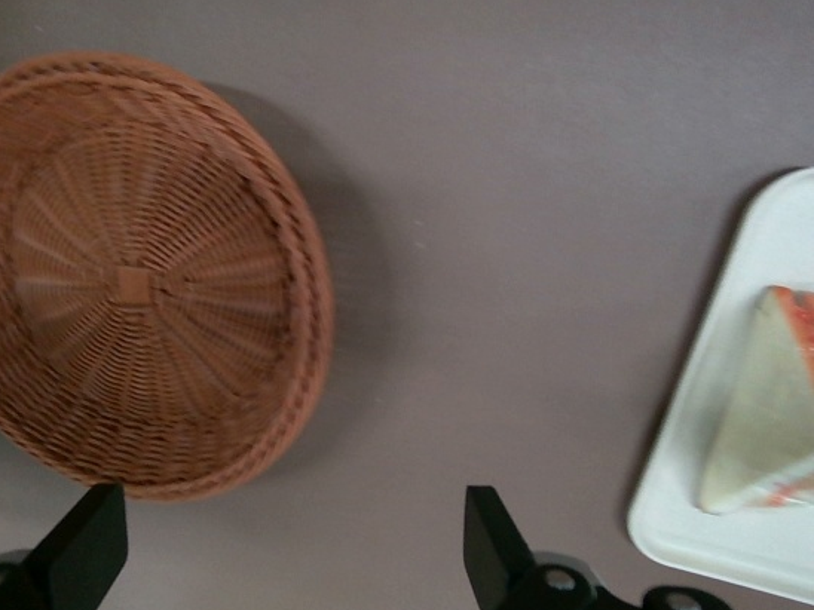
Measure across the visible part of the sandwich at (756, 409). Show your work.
Actual span ≈ 11.4 cm
Edges: (756, 309), (756, 506)
Apparent span = 506 - 309 = 197 px
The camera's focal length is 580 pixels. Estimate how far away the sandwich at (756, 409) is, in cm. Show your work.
Distance = focal length · actual span / apparent span = 580 · 11.4 / 197 = 33.6 cm
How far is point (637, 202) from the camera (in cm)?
33.9
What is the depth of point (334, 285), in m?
0.391
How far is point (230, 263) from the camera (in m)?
0.385
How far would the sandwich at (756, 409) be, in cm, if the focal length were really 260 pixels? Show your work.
Distance = focal length · actual span / apparent span = 260 · 11.4 / 197 = 15.0 cm
